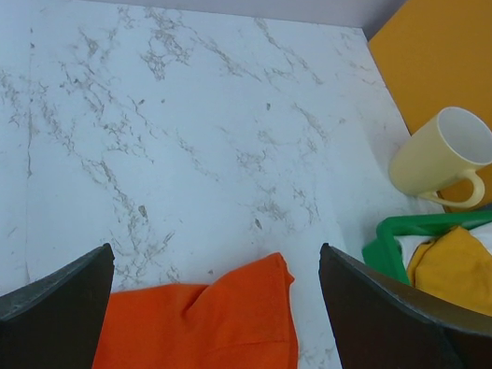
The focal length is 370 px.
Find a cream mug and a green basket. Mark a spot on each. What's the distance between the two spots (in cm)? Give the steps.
Cream mug: at (452, 153), depth ≈ 39.7 cm
Green basket: at (382, 255), depth ≈ 38.4 cm
Difference in the image plane ≈ 13.8 cm
Depth difference = 39.7 - 38.4 = 1.3 cm
Total distance = sqrt(difference in the image plane^2 + depth difference^2) = sqrt(13.8^2 + 1.3^2) = 13.9 cm
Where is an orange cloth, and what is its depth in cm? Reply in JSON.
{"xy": [190, 356], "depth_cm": 30.1}
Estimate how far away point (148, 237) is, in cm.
37.5
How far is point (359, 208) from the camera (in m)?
0.460
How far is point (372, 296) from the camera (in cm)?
9.9
